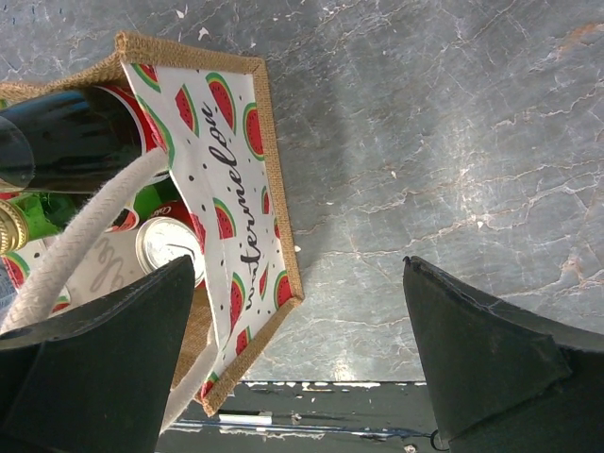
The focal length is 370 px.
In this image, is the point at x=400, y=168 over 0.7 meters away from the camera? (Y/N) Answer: N
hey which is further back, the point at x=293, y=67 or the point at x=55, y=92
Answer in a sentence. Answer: Checking the point at x=293, y=67 against the point at x=55, y=92, the farther from the camera turns out to be the point at x=293, y=67.
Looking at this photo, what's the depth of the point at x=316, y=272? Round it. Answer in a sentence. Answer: In camera coordinates, the point at x=316, y=272 has a depth of 0.35 meters.
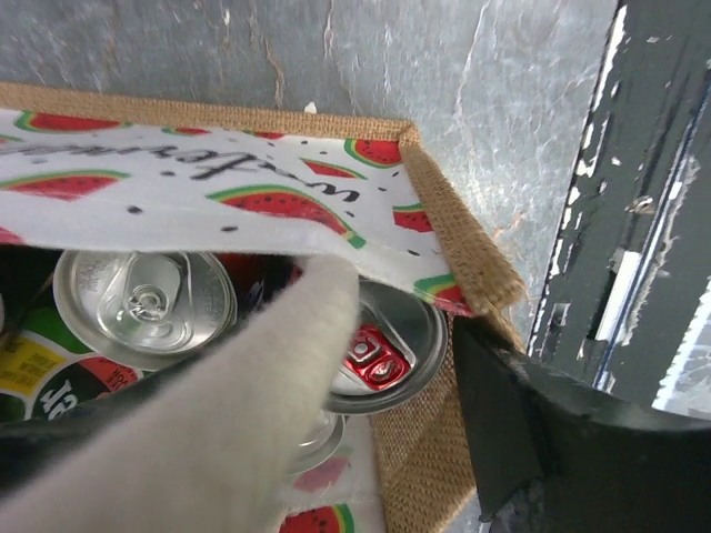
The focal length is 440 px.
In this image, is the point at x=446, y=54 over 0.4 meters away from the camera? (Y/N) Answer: N
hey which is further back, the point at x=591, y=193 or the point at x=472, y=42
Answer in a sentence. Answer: Checking the point at x=591, y=193 against the point at x=472, y=42, the farther from the camera turns out to be the point at x=591, y=193.
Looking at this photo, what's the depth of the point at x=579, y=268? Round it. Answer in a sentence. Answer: In camera coordinates, the point at x=579, y=268 has a depth of 0.28 meters.
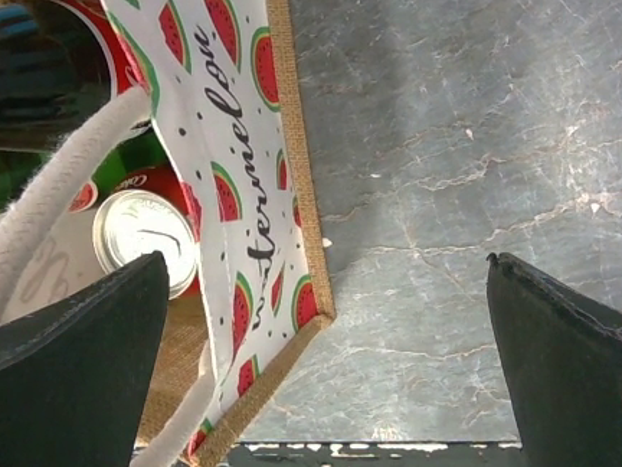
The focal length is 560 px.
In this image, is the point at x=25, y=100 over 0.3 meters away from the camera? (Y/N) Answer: N
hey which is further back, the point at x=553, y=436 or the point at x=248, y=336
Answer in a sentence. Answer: Checking the point at x=553, y=436 against the point at x=248, y=336, the farther from the camera turns out to be the point at x=248, y=336.
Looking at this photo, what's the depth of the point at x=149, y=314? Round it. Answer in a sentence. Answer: In camera coordinates, the point at x=149, y=314 has a depth of 0.14 meters.
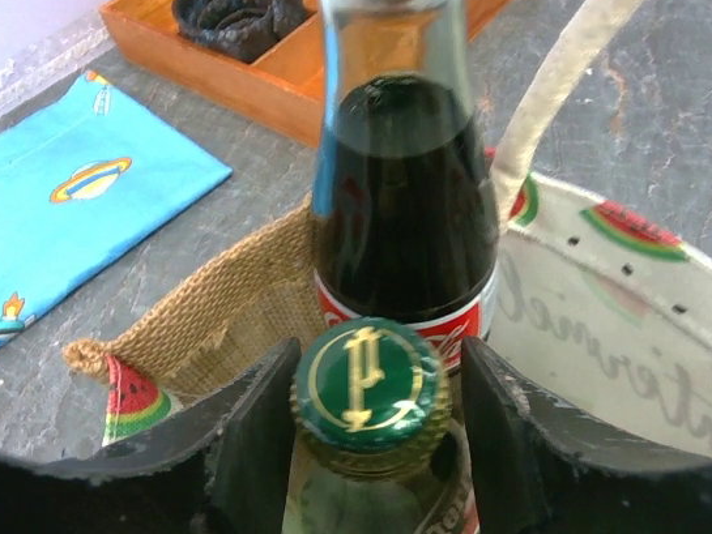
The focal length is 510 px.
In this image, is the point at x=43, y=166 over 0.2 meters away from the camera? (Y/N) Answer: Y
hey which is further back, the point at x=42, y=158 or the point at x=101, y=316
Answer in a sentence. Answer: Checking the point at x=42, y=158 against the point at x=101, y=316, the farther from the camera turns out to be the point at x=42, y=158.
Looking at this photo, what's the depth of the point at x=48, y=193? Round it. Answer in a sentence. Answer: In camera coordinates, the point at x=48, y=193 has a depth of 0.38 meters.
